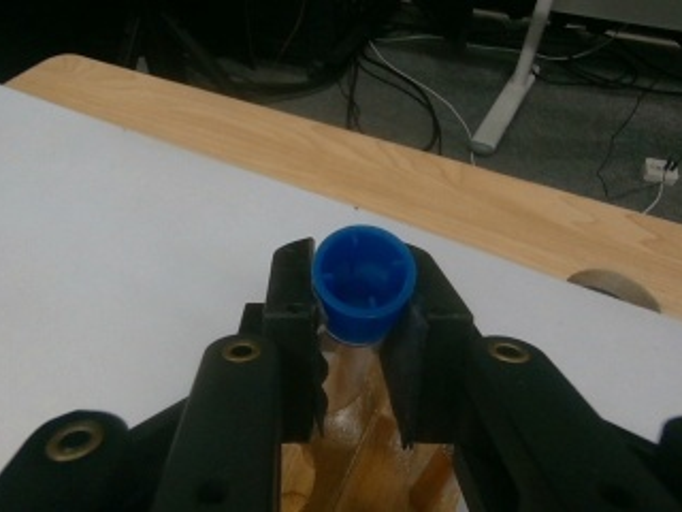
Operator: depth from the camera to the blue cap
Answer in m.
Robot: 0.087
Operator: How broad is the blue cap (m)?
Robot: 0.017
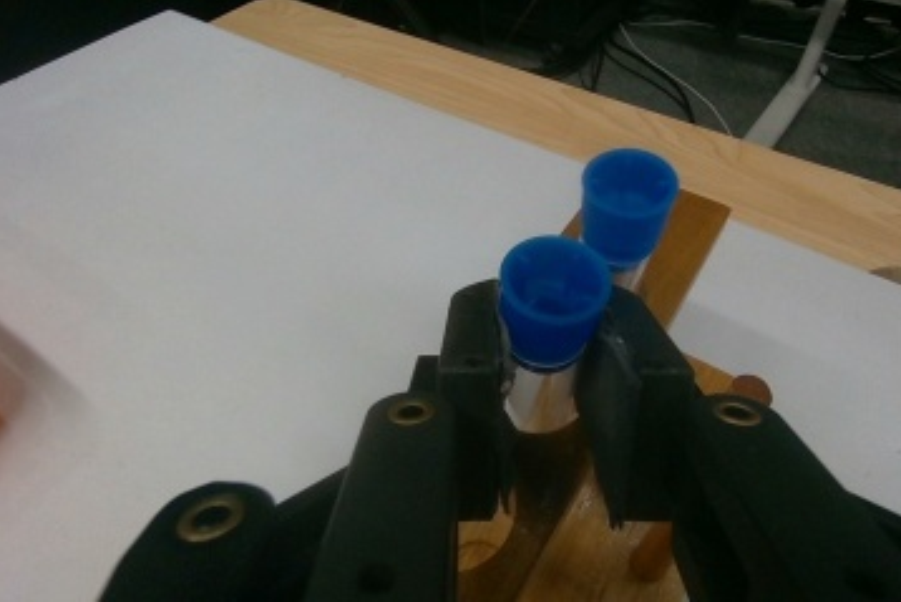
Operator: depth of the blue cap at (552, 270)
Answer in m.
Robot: 0.082
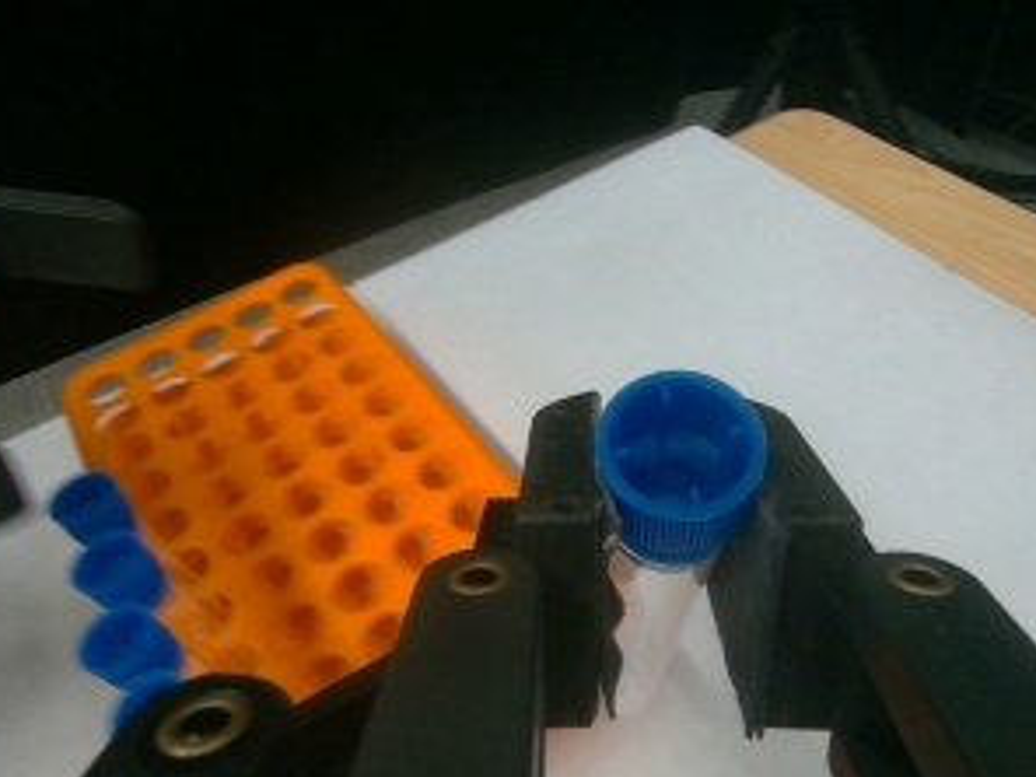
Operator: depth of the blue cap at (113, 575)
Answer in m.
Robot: 0.172
